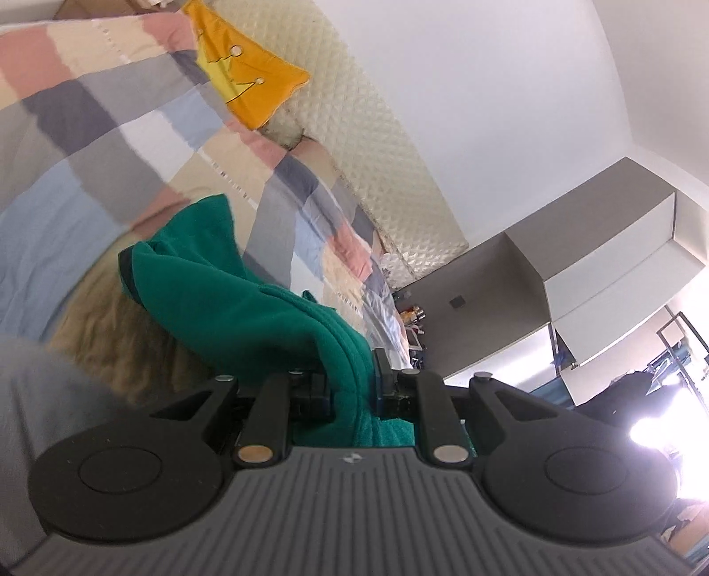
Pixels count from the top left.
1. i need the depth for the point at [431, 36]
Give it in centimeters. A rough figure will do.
The range from the camera to the point at [431, 36] is 123 cm.
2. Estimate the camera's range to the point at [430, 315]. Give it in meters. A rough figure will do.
The range from the camera to the point at [430, 315] is 2.11 m.
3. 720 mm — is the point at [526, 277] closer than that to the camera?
Nope.
